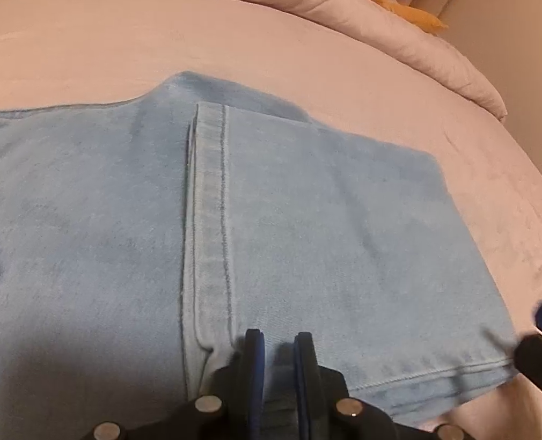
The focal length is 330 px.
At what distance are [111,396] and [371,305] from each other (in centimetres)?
11.4

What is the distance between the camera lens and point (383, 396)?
0.371 ft

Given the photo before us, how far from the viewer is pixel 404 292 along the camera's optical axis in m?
0.15

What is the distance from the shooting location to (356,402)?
7.3 cm

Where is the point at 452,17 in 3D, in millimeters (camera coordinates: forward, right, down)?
(1165, 837, -998)

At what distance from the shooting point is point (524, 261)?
0.26m

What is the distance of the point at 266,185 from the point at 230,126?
1.56 inches

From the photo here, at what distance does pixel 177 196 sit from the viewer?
13.6 centimetres

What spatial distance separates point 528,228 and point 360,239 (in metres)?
0.32

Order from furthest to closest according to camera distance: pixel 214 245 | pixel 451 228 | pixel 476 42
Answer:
pixel 476 42, pixel 451 228, pixel 214 245

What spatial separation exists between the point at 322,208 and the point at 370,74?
0.32 m

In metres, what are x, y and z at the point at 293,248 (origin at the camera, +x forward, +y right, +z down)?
(0.142, 0.010, 0.012)

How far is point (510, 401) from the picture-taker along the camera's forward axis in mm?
143

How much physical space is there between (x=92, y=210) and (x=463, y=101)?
73.0cm

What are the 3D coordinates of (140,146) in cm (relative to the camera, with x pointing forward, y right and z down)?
(14.5, -6.2, -3.6)

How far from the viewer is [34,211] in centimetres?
10.5

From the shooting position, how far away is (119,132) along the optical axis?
145 millimetres

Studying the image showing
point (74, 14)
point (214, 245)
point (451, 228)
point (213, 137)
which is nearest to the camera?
point (214, 245)

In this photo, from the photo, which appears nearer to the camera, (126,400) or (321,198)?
(126,400)

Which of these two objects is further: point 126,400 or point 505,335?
point 505,335

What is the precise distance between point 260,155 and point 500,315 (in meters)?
0.19

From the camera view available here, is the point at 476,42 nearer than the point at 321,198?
No

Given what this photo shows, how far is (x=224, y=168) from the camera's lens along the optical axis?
0.494 ft
